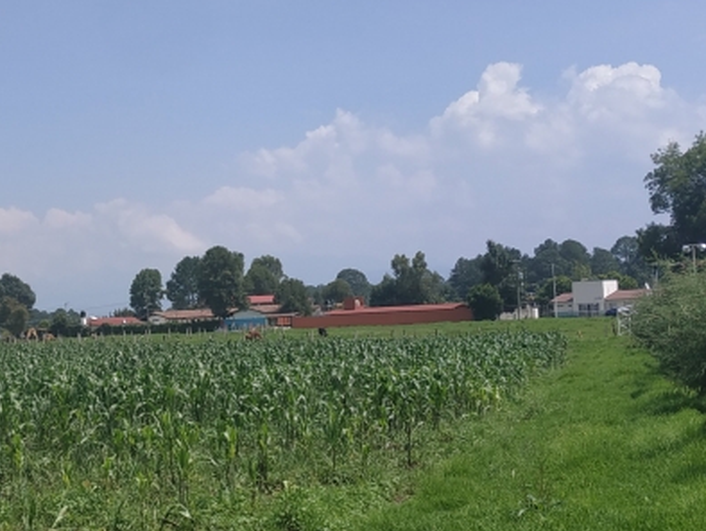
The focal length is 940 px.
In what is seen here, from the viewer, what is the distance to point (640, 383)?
26.2 metres

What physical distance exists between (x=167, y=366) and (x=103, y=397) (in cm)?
403

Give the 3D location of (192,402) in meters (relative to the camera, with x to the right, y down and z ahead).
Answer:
(-2.90, 2.50, 16.69)

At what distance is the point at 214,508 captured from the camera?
34.8ft

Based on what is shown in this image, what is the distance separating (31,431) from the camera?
1458cm

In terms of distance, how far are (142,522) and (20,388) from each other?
26.4 ft

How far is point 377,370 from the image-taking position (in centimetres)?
2013

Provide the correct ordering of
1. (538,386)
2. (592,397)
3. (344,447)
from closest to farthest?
1. (344,447)
2. (592,397)
3. (538,386)

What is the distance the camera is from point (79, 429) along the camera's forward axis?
14.5 m

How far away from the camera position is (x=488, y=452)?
1490 cm

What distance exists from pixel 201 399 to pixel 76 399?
2253 millimetres

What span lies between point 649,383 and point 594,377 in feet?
16.7

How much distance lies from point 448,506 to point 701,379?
872 cm

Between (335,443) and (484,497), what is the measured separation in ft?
14.8

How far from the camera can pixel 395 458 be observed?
15438 millimetres

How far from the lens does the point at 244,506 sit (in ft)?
35.3

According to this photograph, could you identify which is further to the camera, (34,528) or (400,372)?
(400,372)

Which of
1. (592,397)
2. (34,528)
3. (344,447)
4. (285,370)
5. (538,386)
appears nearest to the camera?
(34,528)

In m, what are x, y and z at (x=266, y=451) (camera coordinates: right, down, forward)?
(-1.29, 2.73, 13.65)

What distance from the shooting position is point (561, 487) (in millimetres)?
11563

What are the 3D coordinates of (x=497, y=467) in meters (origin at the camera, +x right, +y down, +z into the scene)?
(1.87, 2.79, 13.41)

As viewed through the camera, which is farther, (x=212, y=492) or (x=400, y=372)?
(x=400, y=372)
